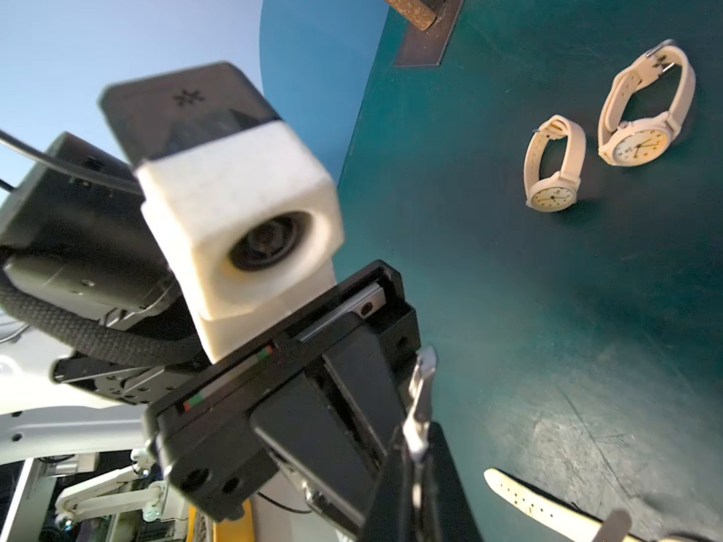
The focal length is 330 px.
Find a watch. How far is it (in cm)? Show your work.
Pixel: (633, 143)
Opposite edges: (610, 90), (684, 118)
Apparent size = √((684 − 610)² + (118 − 90)²) = 79 px
Physical size ≈ 4.9 cm
Distance = focal length × physical size / apparent size = 330 × 4.9 / 79 = 20.5 cm
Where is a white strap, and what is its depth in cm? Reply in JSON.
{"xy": [557, 128], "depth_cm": 26.0}
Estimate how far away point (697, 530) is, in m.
0.161
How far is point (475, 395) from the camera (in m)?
0.283
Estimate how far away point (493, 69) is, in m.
0.356
